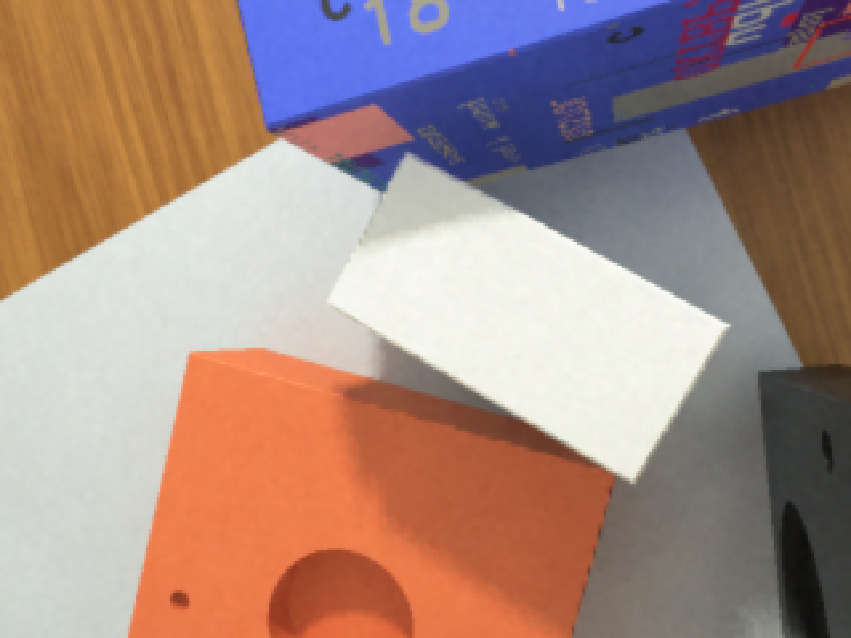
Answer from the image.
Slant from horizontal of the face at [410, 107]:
90°
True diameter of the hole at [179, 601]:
6 mm
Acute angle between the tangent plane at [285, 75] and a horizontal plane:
0°
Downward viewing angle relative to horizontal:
75°
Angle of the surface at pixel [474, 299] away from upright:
90°
